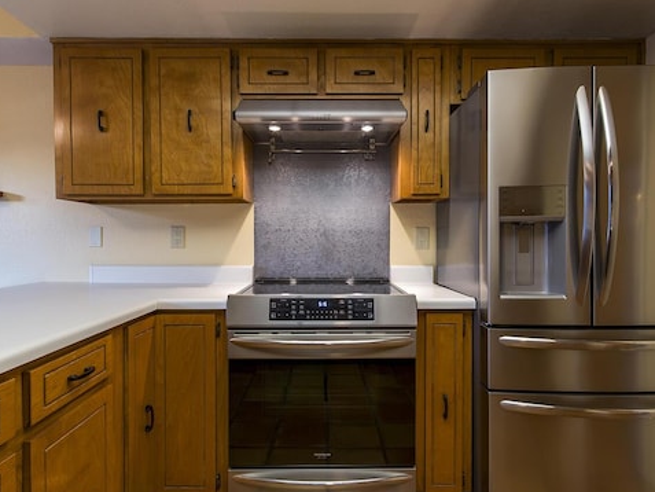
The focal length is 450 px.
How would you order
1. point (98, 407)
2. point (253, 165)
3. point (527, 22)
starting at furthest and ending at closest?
point (253, 165), point (527, 22), point (98, 407)

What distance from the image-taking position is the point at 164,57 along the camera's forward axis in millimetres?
2200

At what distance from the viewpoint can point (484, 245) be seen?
5.95 feet

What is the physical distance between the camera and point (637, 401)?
1.73m

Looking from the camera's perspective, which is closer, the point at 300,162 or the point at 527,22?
the point at 527,22

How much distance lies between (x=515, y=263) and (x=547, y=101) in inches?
24.9

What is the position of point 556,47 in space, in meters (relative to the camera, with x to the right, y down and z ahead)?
(1.13, -0.98, 2.26)

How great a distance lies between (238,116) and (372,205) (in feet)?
3.05

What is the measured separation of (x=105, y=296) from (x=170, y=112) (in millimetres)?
926

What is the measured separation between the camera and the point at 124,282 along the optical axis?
2.53 m

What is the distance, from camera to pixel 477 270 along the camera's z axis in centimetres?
189

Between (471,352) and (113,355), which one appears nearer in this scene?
(113,355)

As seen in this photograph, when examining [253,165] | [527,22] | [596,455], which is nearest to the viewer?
[596,455]

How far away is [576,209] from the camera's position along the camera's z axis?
172cm

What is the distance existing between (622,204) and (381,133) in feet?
3.55

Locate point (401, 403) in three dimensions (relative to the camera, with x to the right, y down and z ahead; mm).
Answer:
(308, 656, 1892)

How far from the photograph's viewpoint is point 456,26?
2127 mm

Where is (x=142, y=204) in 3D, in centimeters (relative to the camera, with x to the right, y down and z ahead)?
(-105, -24, 255)

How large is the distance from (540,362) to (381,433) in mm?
696

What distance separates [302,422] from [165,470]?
24.8 inches

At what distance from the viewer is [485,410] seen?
5.97 ft

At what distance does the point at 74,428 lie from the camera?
130 cm

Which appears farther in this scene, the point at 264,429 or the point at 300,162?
the point at 300,162
